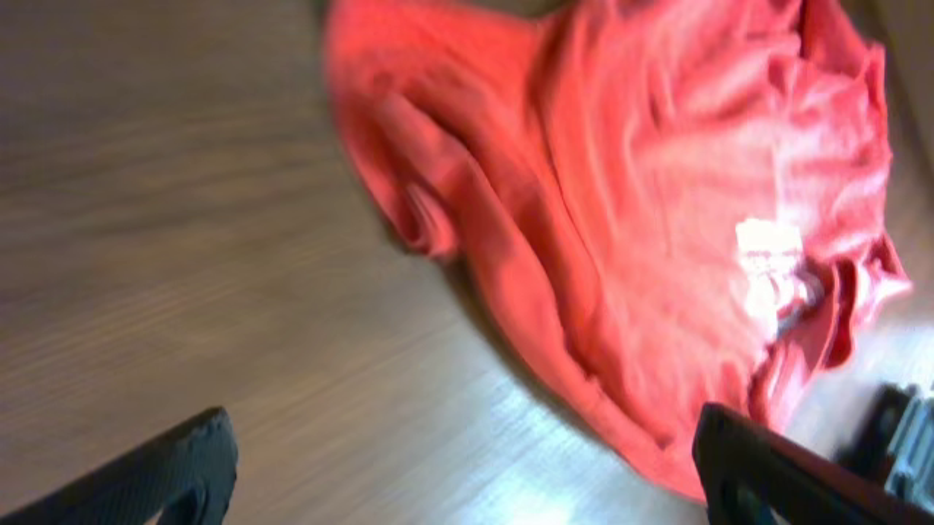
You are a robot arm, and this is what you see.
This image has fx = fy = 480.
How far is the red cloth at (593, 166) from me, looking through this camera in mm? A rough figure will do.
270
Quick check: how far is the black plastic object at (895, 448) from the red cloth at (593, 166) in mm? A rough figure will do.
337
